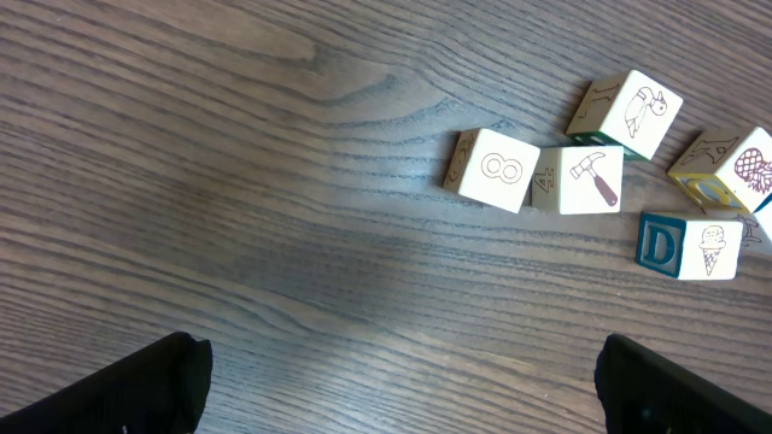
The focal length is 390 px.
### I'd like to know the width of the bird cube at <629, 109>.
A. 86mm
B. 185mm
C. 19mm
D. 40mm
D. 40mm

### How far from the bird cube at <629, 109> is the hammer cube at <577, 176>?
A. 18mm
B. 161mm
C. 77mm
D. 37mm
D. 37mm

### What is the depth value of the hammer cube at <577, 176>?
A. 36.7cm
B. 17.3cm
B. 17.3cm

